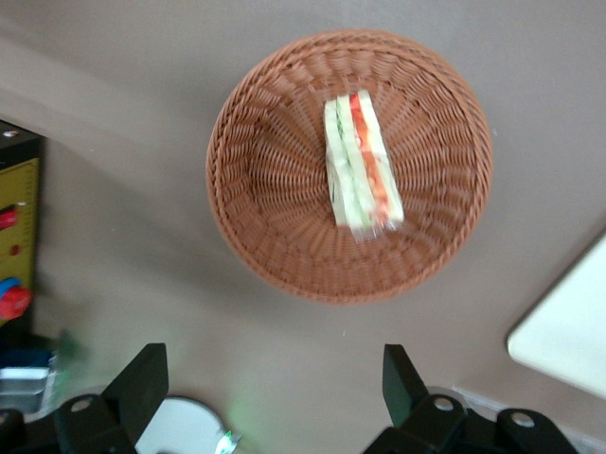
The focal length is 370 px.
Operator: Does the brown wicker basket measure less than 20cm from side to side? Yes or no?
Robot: no
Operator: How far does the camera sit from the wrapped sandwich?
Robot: 32.0cm
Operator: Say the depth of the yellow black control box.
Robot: 39.9cm
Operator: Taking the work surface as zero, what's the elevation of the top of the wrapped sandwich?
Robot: 13.0cm
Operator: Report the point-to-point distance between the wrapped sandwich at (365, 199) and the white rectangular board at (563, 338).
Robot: 41.0cm
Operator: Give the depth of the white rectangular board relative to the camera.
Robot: 51.6cm
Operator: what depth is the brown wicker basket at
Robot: 43.3cm
